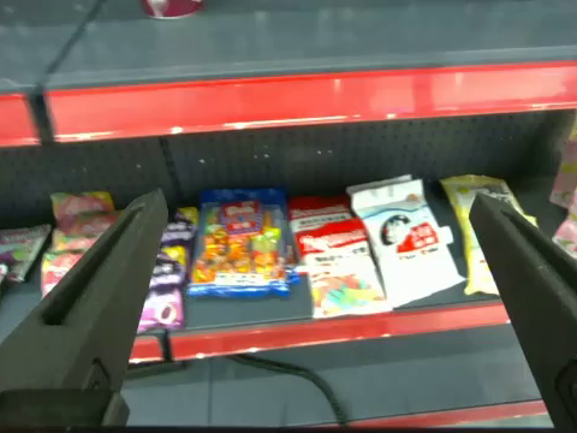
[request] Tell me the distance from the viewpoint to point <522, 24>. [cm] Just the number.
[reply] 38.4
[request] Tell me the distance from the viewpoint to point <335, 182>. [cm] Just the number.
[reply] 81.5
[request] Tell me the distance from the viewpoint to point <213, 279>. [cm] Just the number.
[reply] 63.9
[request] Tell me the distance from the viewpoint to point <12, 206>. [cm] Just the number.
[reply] 77.7
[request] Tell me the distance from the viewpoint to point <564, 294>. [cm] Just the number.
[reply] 8.7
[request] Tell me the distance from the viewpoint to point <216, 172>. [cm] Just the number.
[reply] 76.5
